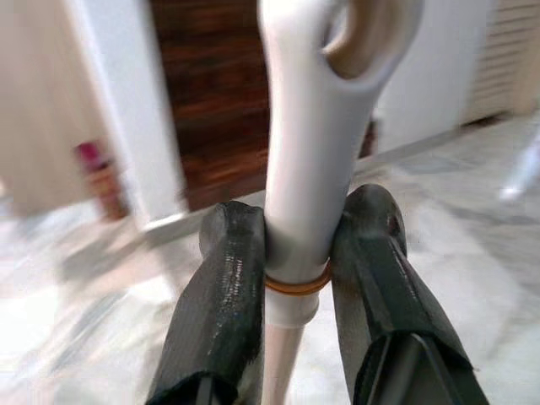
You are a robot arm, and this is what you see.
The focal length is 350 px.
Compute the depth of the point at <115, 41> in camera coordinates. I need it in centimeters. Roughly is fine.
Approximately 87 centimeters.

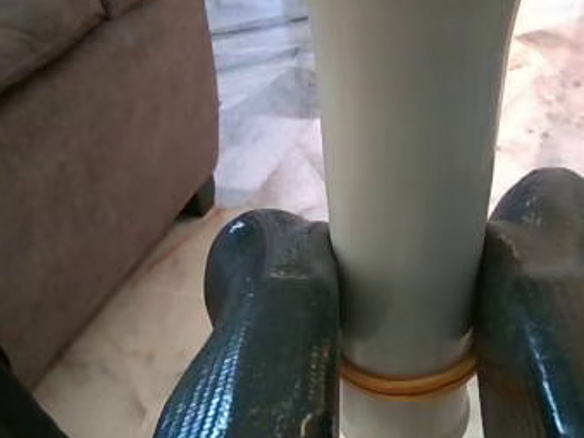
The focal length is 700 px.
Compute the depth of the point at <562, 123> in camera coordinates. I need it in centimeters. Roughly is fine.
Approximately 146 centimeters.

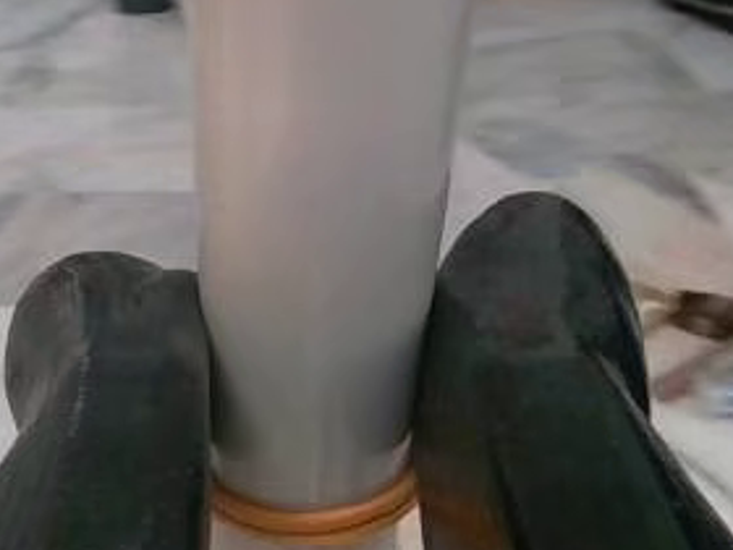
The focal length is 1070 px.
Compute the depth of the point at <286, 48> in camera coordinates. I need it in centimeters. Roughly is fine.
Approximately 7 centimeters.

